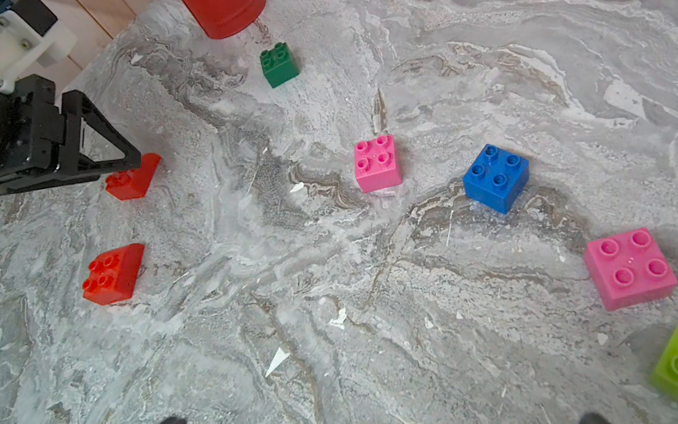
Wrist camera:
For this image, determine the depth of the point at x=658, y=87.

10in.

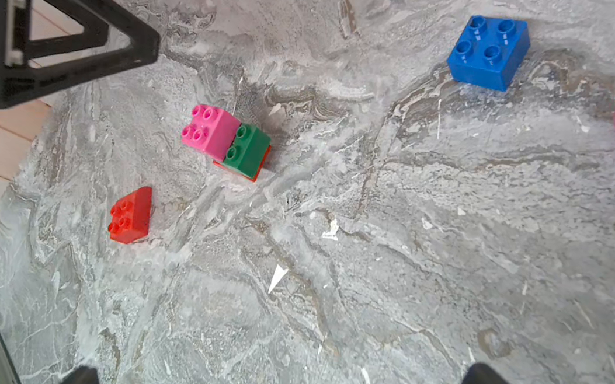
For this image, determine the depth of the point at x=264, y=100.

14in.

